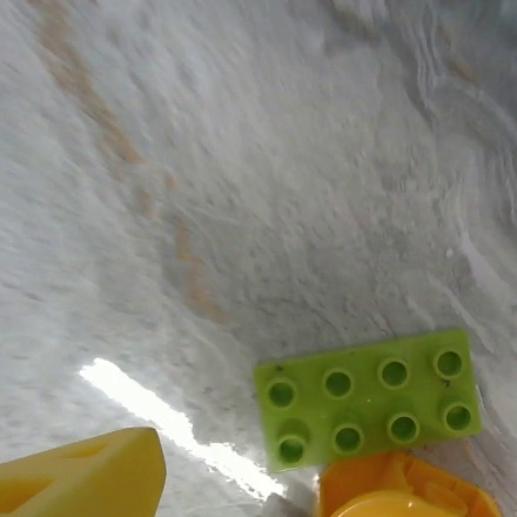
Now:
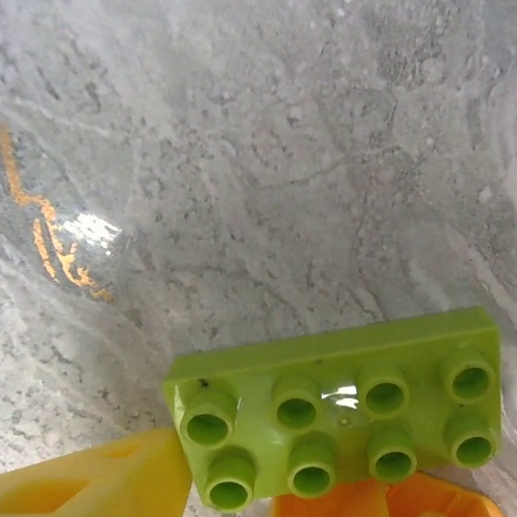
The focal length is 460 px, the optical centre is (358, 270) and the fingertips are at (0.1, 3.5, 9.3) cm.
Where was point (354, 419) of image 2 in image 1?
[375, 399]
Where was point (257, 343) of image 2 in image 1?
[311, 351]
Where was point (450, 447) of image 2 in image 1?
[442, 416]
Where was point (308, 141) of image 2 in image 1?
[344, 225]
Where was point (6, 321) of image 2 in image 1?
[157, 336]
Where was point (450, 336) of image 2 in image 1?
[435, 336]
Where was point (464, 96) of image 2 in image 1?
[430, 198]
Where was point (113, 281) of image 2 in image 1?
[226, 309]
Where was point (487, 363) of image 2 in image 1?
[460, 352]
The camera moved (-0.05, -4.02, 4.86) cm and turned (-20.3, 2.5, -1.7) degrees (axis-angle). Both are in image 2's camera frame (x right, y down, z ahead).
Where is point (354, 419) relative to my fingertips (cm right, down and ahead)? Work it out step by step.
Match in image 1: (375, 399)
Lens distortion: small
Without the rotation = (375, 399) rotated by (20.3, -2.5, 1.7) degrees = (353, 233)
Shift in y = 233 - 419 = -186 px
Pixels from centre = 233 - 270 = -37 px
Depth = (focal length * move down - pixels from centre * move ahead) / shift = (460 * (-4.02) - (-37) * 4.86) / (-186) = (-1849.2 - (-179.82)) / (-186) = -1669.38 / (-186) = 9.0 cm
Right of the camera = (x - centre x) * depth / focal length = (354 - 358) * 9.0 / 460 = -0.1 cm
Down from the camera = (y - centre y) * depth / focal length = (419 - 270) * 9.0 / 460 = 2.9 cm
Offset = (right, down, depth) - fingertips = (-0.1, 2.9, 9.0) - (0.1, 3.5, 9.3) = (-0.2, -0.6, -0.3) cm
If I closed now, would that point be between the fingertips? yes
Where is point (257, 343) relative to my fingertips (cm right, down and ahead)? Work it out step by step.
Match in image 1: (311, 351)
Lens distortion: small
Without the rotation = (311, 351) rotated by (20.3, -2.5, 1.7) degrees = (290, 185)
Shift in y = 185 - 343 = -158 px
Pixels from centre = 185 - 270 = -85 px
Depth = (focal length * move down - pixels from centre * move ahead) / shift = (460 * (-4.02) - (-85) * 4.86) / (-158) = (-1849.2 - (-413.1)) / (-158) = -1436.1 / (-158) = 9.1 cm
Right of the camera = (x - centre x) * depth / focal length = (257 - 358) * 9.1 / 460 = -2.0 cm
Down from the camera = (y - centre y) * depth / focal length = (343 - 270) * 9.1 / 460 = 1.4 cm
Offset = (right, down, depth) - fingertips = (-2.0, 1.4, 9.1) - (0.1, 3.5, 9.3) = (-2.1, -2.1, -0.2) cm
If I closed now, would that point be between the fingertips? no
